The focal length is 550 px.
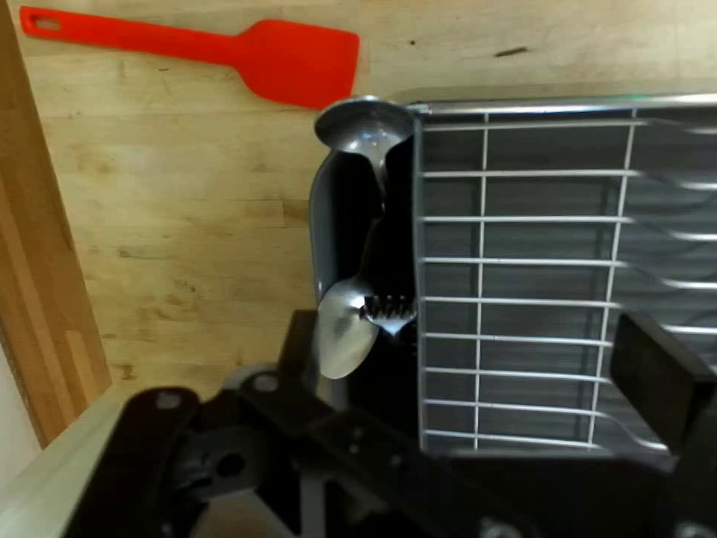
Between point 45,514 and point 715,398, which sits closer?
point 715,398

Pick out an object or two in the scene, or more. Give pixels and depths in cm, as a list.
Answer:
- fork (391, 311): 28.0 cm

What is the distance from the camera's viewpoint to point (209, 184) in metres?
0.450

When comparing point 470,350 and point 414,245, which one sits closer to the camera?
point 414,245

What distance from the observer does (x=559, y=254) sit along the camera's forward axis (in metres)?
0.364

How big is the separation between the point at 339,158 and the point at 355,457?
19.6 centimetres

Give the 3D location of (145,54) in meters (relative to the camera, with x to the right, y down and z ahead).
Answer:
(-0.162, -0.162, 0.416)

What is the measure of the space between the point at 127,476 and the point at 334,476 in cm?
3.3

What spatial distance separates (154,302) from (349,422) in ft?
1.492

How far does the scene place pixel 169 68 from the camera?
41.7 cm

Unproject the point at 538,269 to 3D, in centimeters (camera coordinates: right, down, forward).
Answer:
(12.2, 0.0, 37.1)

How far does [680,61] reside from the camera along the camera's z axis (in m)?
0.348

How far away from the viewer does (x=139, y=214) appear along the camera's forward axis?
18.67 inches

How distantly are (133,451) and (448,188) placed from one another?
29.6 cm

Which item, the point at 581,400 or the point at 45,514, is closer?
the point at 581,400

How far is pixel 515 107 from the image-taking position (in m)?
0.268

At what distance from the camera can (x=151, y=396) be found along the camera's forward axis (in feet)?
0.348

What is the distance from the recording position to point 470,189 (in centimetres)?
35.8
